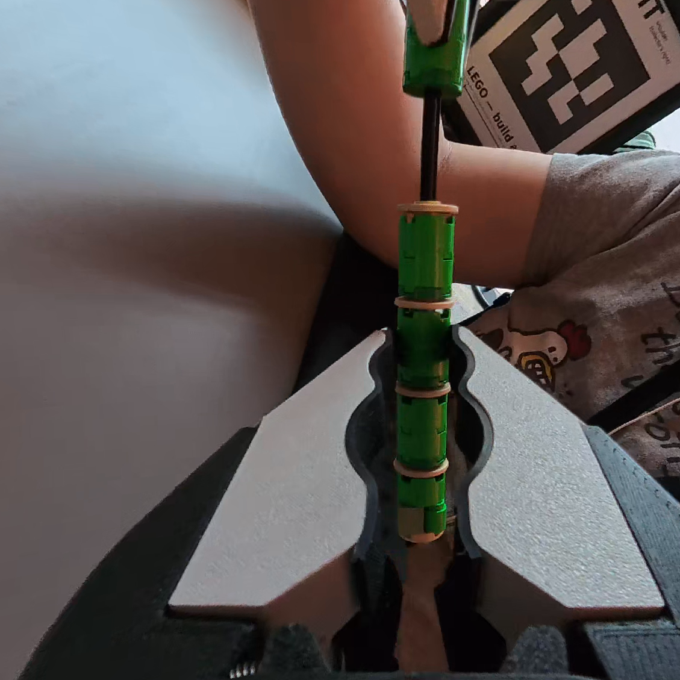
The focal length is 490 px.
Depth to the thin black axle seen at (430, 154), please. Close to 13.2 centimetres.
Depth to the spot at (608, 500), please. Close to 7.0 centimetres.
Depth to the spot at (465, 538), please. Close to 6.9 centimetres.
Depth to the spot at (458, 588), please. Close to 29.2 centimetres.
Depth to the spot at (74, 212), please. Close to 24.9 centimetres.
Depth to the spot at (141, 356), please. Close to 23.9 centimetres.
